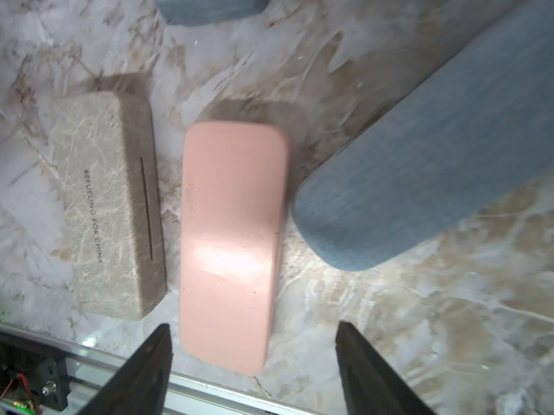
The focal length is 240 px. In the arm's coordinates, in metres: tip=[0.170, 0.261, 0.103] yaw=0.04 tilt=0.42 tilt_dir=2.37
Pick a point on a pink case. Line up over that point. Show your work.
Pink case: at (235, 153)
Going straight down, the gripper lands at: (292, 253)
Gap right in the picture ~ -0.031 m
Gap up in the picture ~ 0.066 m
Picture right, in the arm's axes = (cos(yaw), sin(yaw)) = (cos(0.04), sin(0.04)) = (0.999, 0.040)
Picture up, in the arm's axes = (-sin(yaw), cos(yaw)) = (-0.040, 0.999)
Move = gap right * picture right + gap up * picture up = -0.031 * (0.999, 0.040) + 0.066 * (-0.040, 0.999) = (-0.034, 0.065) m
New position = tip + move = (0.170, 0.261) + (-0.034, 0.065) = (0.136, 0.326) m
Distance to move = sqrt((-0.034)**2 + 0.065**2) = 0.073 m
Lined up before the move (within 0.02 m)? 0.073 >= 0.02, so no
